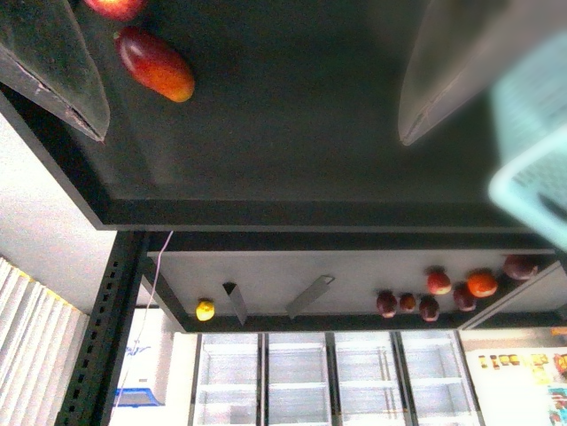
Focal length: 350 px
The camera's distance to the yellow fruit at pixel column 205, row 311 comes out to 52.7 inches.
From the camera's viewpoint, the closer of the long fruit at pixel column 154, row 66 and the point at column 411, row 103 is the point at column 411, row 103.
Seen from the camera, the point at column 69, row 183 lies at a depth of 26.5 inches.
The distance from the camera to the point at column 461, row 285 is 50.4 inches.
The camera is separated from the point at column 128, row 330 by 29.2 inches.
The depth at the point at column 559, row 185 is 19.3 inches.
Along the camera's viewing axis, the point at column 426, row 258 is 42.7 inches out.
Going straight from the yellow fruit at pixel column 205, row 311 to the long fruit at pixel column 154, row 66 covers 41.2 inches.
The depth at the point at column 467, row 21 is 2.7 inches.
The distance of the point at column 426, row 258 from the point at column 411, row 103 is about 43.0 inches.
